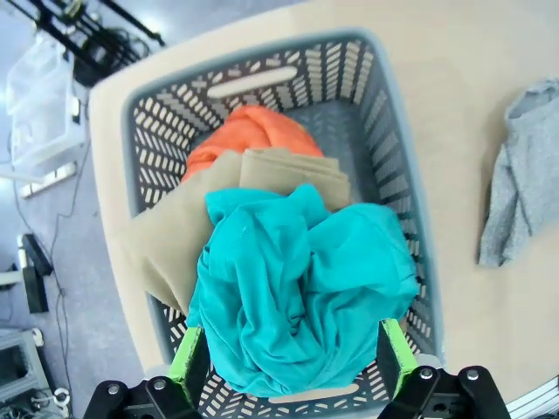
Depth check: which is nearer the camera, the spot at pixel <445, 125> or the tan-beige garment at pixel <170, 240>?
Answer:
The tan-beige garment at pixel <170, 240>.
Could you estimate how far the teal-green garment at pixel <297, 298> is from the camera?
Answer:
197 millimeters.
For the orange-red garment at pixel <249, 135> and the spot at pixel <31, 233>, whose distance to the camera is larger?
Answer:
The spot at pixel <31, 233>.
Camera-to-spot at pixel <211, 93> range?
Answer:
271 millimeters.
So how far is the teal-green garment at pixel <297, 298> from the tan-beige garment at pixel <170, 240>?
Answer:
95 millimeters.
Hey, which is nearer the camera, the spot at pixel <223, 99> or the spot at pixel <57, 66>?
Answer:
The spot at pixel <223, 99>.
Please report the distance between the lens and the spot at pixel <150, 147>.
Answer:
274 millimeters.
